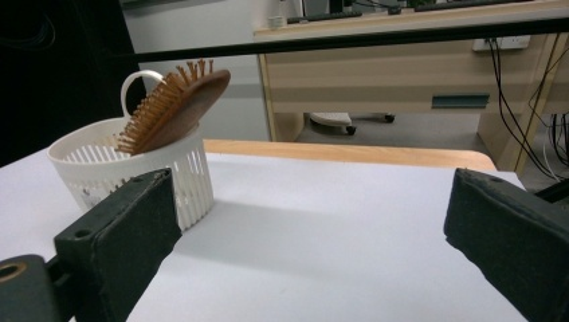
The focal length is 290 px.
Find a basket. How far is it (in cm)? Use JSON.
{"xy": [95, 168], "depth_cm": 25.0}
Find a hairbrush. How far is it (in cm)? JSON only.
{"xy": [172, 108], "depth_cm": 23.3}
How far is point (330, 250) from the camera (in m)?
0.265
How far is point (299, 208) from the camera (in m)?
0.327
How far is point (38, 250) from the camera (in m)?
0.310
